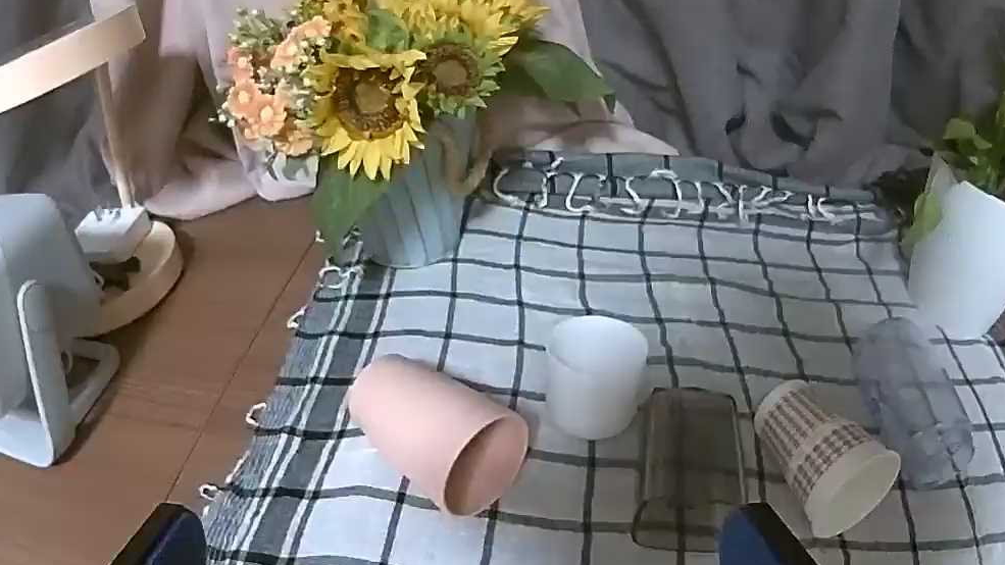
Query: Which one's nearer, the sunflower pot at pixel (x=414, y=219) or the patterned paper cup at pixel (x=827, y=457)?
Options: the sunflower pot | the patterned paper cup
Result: the patterned paper cup
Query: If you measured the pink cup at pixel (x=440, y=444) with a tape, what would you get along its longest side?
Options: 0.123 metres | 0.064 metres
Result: 0.123 metres
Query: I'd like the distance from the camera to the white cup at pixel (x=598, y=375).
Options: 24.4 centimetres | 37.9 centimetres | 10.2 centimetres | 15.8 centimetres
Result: 37.9 centimetres
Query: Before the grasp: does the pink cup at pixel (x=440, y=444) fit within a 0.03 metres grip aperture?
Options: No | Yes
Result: No
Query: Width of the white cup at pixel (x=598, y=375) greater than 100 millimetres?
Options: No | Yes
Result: No
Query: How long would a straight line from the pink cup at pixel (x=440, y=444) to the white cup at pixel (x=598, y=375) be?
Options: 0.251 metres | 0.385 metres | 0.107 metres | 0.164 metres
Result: 0.107 metres
